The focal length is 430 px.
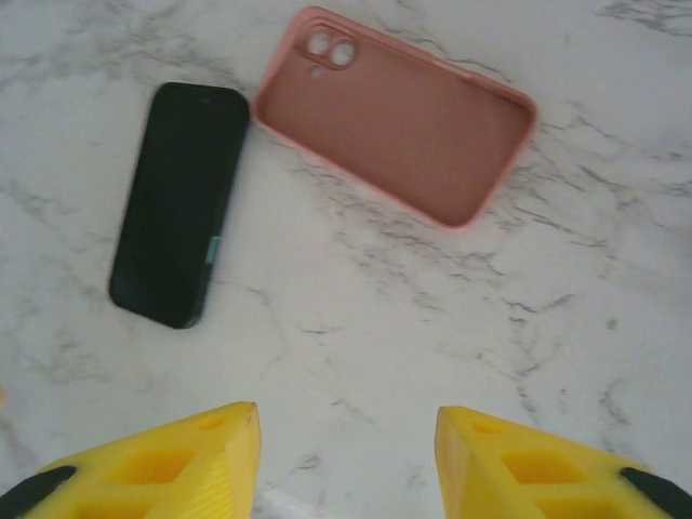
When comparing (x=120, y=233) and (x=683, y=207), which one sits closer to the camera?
(x=683, y=207)

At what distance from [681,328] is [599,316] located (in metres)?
0.031

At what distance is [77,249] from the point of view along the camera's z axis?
0.999 ft

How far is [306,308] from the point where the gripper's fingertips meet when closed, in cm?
14.9

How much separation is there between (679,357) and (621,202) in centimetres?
7.1

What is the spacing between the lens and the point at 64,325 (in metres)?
0.303

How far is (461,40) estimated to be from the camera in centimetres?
22.3

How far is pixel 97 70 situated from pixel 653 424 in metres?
0.403

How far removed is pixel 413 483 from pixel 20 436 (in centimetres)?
28.9

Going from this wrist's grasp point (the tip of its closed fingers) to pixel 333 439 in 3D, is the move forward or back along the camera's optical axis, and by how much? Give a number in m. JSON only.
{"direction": "forward", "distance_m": 0.135}

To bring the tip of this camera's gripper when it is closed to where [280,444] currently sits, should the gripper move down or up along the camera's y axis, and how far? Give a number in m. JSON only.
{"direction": "down", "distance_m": 0.066}

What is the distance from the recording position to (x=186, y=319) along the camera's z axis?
256 millimetres

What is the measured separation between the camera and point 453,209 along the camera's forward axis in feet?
0.707

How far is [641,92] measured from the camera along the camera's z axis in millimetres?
193

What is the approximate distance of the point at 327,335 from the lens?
23.5cm

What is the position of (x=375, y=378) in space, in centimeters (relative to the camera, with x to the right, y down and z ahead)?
(1.6, 6.1, 22.3)

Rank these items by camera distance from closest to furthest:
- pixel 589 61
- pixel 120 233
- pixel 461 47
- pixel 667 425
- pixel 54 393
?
1. pixel 667 425
2. pixel 589 61
3. pixel 461 47
4. pixel 120 233
5. pixel 54 393

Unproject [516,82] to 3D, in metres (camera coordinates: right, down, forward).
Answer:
(0.086, -0.090, 0.212)

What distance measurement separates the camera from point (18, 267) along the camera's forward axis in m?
0.324

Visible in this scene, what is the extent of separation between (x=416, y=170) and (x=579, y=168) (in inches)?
3.02

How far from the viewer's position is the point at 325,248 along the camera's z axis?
239 millimetres

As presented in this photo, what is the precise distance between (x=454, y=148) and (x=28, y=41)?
0.357 metres

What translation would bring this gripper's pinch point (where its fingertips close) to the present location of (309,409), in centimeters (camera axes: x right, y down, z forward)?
(-2.0, 4.5, 14.1)

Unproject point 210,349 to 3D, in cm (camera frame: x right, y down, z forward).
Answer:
(-8.3, 5.3, 25.9)

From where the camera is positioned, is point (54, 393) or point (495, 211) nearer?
point (495, 211)

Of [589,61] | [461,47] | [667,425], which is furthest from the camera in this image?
[461,47]

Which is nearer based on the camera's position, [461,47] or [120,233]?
[461,47]
